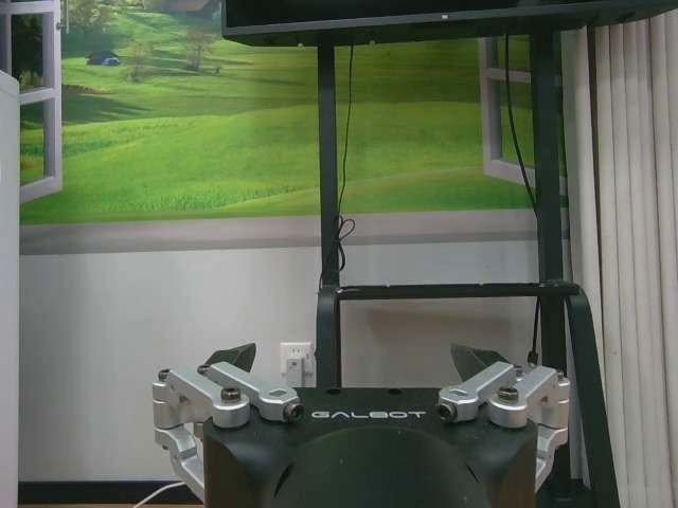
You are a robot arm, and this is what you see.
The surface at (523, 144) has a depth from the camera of 107 cm.
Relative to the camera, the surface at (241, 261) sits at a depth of 111 cm.
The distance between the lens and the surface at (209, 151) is 112 cm.
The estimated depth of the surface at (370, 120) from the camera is 110 cm.
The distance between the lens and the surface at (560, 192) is 104 cm.
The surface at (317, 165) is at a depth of 111 cm.
